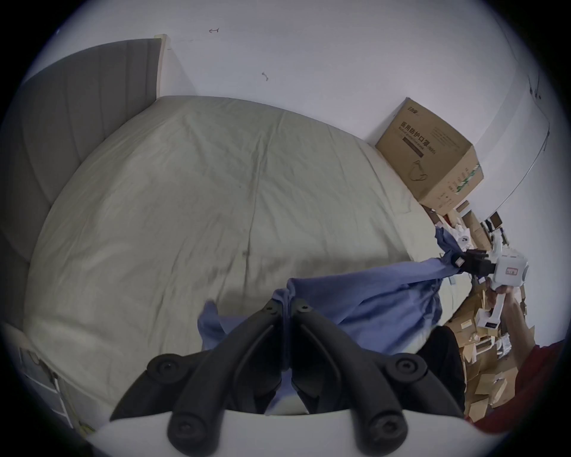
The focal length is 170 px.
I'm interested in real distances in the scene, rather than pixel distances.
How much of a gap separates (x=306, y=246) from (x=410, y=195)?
2.672ft

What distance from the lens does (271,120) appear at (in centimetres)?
63.1

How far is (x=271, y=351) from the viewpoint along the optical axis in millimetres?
75

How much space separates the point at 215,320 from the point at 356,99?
1233 millimetres

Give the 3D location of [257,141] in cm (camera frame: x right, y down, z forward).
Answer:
(-8.7, -27.6, 48.1)

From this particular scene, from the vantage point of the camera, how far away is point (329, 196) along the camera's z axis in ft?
1.429

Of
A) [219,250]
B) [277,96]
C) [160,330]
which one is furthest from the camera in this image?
[277,96]

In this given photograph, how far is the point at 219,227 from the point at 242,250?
0.058 m

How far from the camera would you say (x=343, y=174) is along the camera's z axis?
0.545 metres

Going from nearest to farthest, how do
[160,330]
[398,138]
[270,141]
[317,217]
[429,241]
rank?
1. [160,330]
2. [317,217]
3. [270,141]
4. [429,241]
5. [398,138]

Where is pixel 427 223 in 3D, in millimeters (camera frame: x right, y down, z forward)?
(726, -29, 669)

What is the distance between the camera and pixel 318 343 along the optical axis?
2.50 inches

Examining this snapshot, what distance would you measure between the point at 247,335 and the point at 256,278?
186 mm

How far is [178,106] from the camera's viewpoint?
0.512m

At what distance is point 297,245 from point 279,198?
11.8 centimetres

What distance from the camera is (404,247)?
0.447 metres

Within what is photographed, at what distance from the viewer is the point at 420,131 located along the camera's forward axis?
0.719 m

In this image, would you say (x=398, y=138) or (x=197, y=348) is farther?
(x=398, y=138)

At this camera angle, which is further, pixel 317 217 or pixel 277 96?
pixel 277 96

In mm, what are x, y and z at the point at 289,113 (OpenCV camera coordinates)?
(21, -635, 790)

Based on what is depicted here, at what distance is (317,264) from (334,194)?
9.17 inches

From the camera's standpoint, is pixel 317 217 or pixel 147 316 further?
pixel 317 217

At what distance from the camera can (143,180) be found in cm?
26.4
